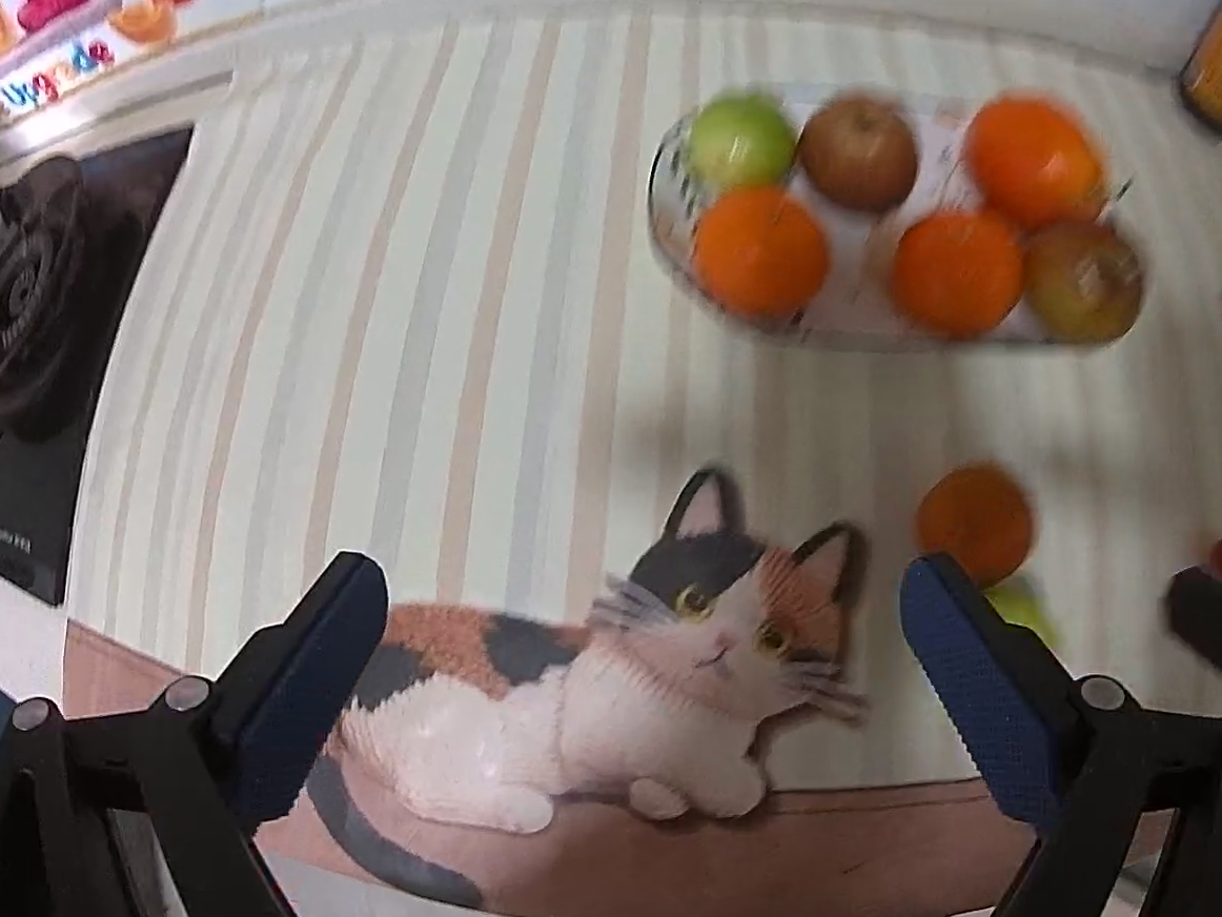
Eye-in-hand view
To grasp the orange @ 760,250, the gripper must open about 6 cm.
The fruit plate @ 854,312 and the printed cat @ 480,715 sit about 26 cm from each other.
The fruit plate is at a depth of 31 cm.
